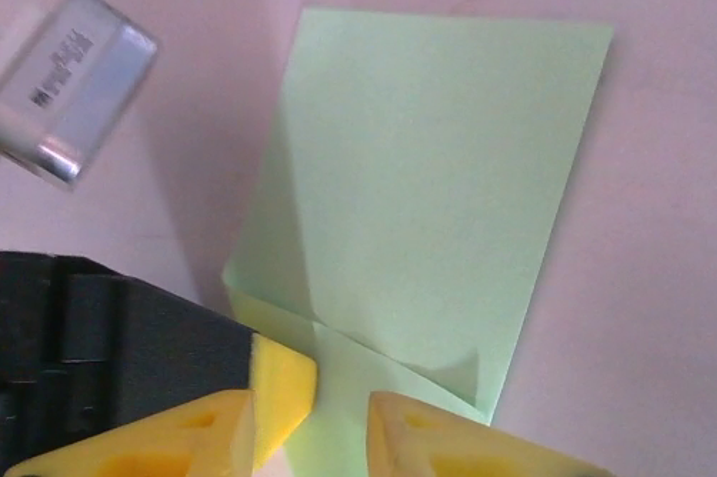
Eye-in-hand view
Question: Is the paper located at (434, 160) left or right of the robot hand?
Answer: right

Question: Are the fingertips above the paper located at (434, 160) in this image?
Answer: no

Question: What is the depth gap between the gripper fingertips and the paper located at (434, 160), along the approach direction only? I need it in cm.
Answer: 8.4 cm

